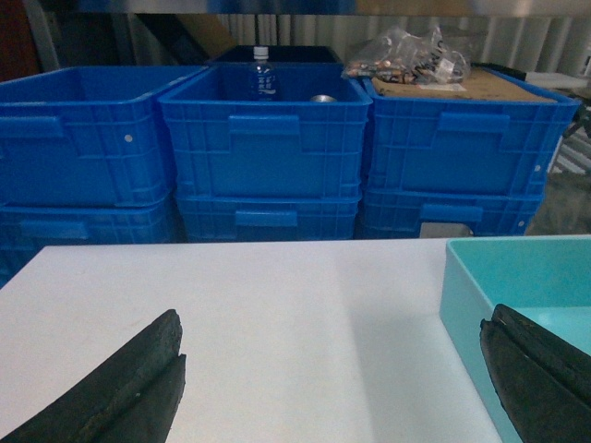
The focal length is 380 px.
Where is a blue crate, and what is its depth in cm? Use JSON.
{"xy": [294, 147], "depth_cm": 57.3}
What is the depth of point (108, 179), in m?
0.56
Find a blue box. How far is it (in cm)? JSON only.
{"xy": [431, 145], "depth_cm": 60.7}
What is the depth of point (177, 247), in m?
0.58
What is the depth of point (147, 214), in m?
0.57
